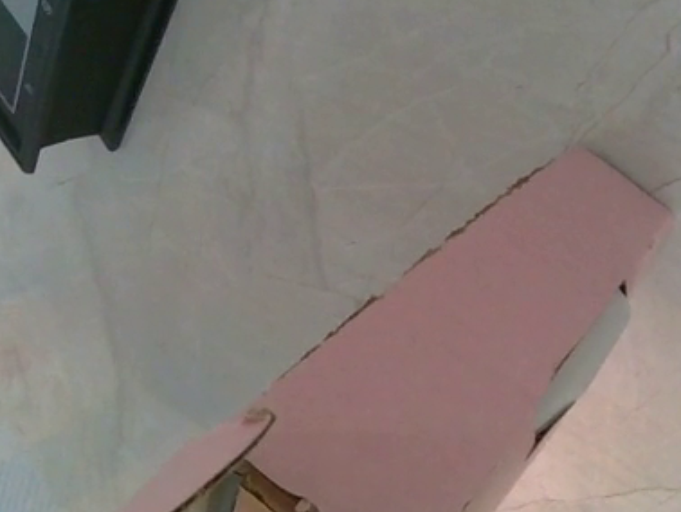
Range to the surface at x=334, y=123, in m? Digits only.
0.236
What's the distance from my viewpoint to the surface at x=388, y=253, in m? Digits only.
0.240
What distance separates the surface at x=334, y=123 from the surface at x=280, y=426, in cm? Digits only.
15.5
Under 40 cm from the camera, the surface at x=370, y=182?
yep
